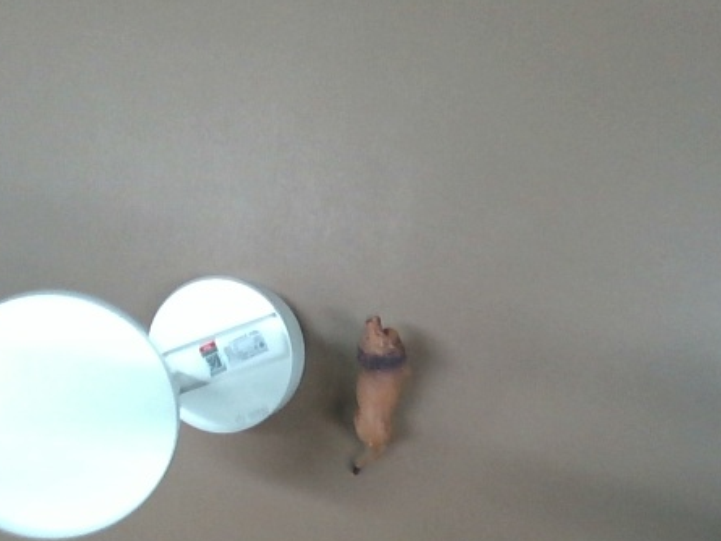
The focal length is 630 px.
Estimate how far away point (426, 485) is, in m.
0.495
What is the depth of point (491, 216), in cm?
45.8
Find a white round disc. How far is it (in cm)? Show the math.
Position in the image: (49, 408)
Endpoints: (50, 292), (50, 536)
Apparent size = 536 - 292 = 244 px
Real size ≈ 11.6 cm
Distance = focal length × real size / apparent size = 630 × 11.6 / 244 = 30.0 cm
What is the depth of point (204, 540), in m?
0.539
